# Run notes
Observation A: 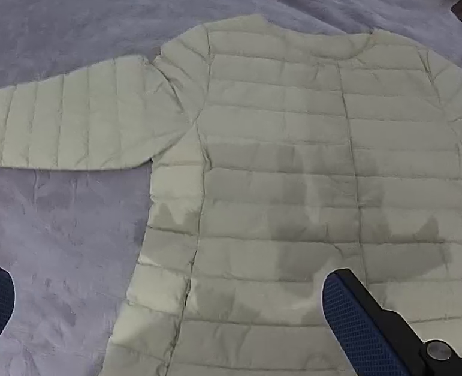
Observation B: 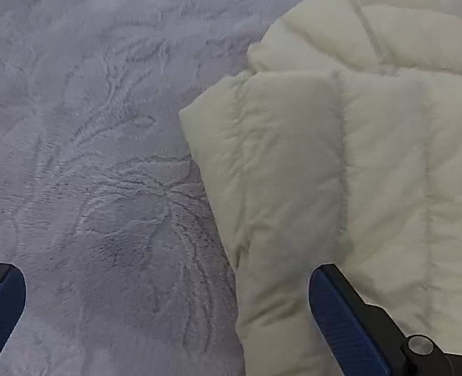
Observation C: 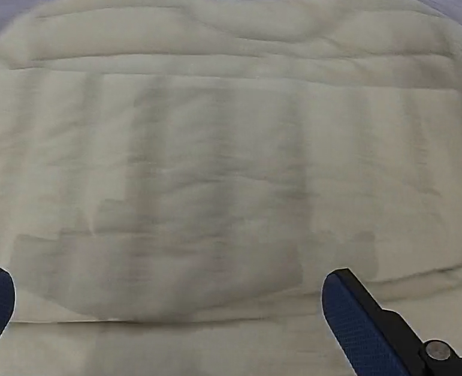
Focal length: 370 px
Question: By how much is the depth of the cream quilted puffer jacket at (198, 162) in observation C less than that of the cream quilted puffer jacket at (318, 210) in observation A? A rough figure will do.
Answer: 169 millimetres.

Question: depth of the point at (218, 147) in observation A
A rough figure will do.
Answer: 390 millimetres.

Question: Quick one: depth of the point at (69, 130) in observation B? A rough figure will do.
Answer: 163 millimetres.

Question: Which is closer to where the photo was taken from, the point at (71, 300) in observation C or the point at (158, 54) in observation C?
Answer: The point at (71, 300) in observation C.

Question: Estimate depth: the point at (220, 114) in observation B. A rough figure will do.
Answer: 139 millimetres.

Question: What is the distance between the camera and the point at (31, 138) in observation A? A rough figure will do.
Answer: 401 millimetres.

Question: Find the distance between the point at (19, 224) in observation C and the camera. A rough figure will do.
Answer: 163 millimetres.

